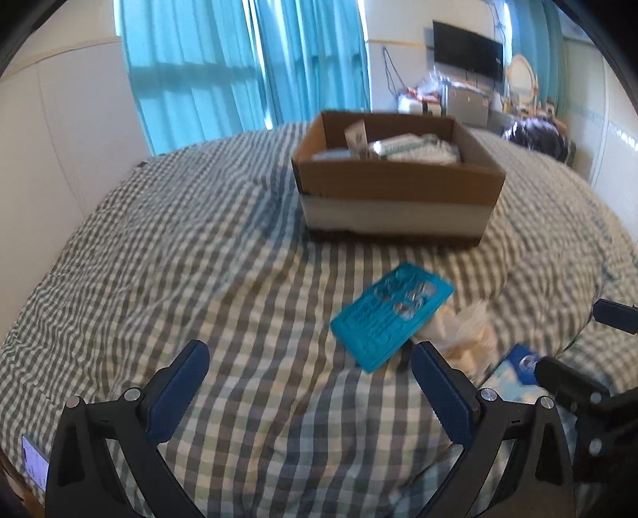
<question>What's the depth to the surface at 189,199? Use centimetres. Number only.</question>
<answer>37.6</answer>
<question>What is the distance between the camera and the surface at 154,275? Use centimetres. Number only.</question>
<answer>25.5</answer>
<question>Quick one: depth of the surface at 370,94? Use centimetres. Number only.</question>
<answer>166.1</answer>
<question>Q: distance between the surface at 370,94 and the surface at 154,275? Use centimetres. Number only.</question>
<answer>221.0</answer>
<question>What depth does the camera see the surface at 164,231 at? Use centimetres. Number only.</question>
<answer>32.8</answer>
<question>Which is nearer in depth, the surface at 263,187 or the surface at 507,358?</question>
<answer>surface at 507,358</answer>
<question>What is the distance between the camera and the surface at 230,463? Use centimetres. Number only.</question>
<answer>12.3</answer>
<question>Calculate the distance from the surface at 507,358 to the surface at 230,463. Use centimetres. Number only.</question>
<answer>22.0</answer>
